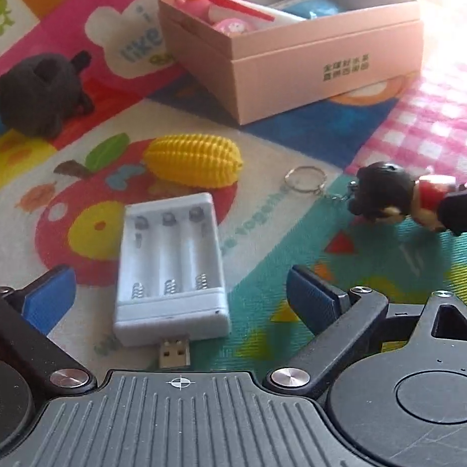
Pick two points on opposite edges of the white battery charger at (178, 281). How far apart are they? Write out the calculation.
Real span ≈ 4.9 cm
Opposite edges: (116, 290), (223, 275)
Apparent span = √((223 − 116)² + (290 − 275)²) = 108 px
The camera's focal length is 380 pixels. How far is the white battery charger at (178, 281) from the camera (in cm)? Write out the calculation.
Distance = focal length × real span ÷ apparent span = 380 × 4.9 ÷ 108 = 17.2 cm
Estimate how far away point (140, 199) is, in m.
0.23
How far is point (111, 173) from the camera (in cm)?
26.3
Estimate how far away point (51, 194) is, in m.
0.26
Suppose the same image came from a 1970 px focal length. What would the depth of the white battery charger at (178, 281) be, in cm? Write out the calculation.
Distance = focal length × real span ÷ apparent span = 1970 × 4.9 ÷ 108 = 89.4 cm
